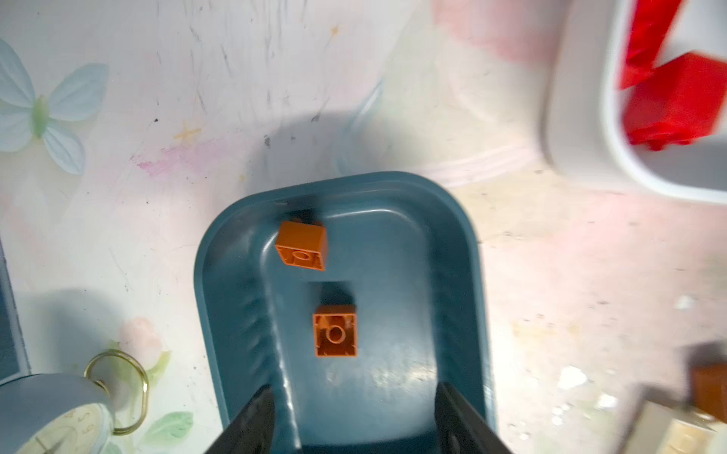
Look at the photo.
Which side of the small round clock at (56, 410) is its near side to the gripper, right or left, as the camera sees it?

right

Relative to the small round clock at (56, 410), does the gripper go away from or toward it when sliding slightly left in the camera's view?

toward

If objects in the photo were listed from top to bottom, which of the brown lego at (334, 319) or the small round clock at (56, 410) would come earlier?

the brown lego

